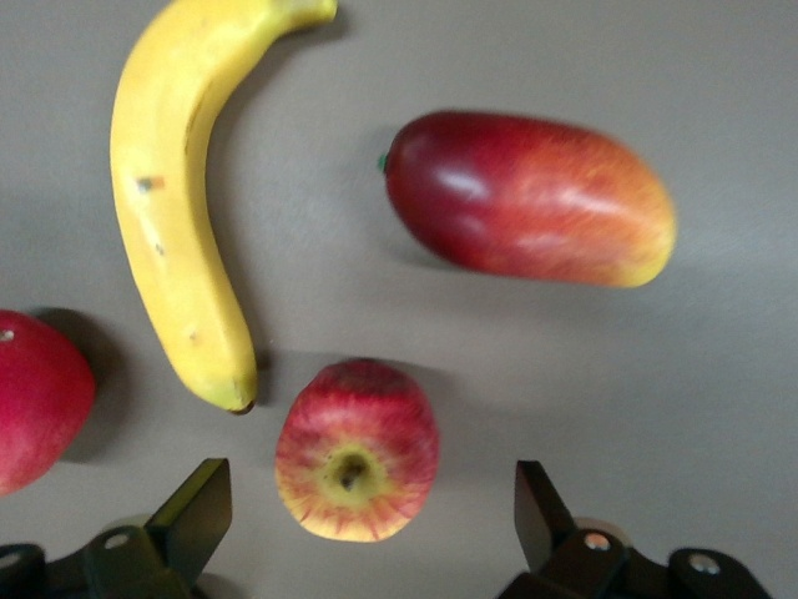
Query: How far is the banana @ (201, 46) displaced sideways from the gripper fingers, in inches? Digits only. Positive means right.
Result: -2.8
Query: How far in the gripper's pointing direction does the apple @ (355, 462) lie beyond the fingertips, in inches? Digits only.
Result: 0.8
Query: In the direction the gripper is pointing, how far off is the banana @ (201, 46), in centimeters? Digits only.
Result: 4.1
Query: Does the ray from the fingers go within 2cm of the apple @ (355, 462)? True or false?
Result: True.
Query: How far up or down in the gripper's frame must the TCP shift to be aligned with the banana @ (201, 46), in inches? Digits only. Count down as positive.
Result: -6.4
